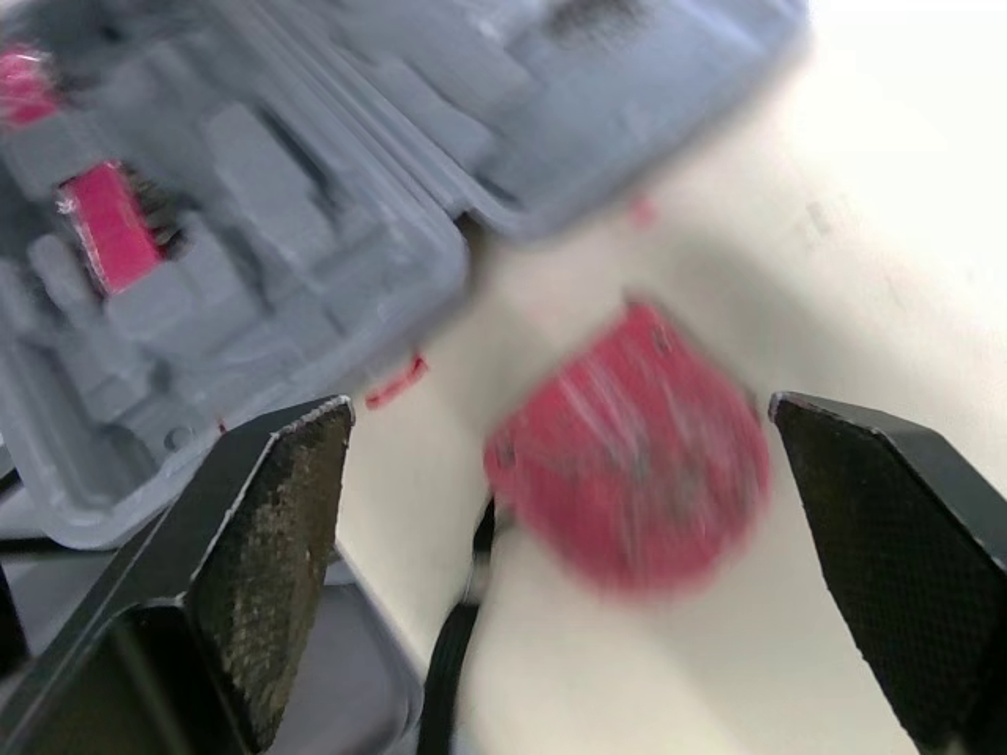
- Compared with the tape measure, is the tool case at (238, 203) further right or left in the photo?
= left
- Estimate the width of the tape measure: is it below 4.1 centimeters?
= No
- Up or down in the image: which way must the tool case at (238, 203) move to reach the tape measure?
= down
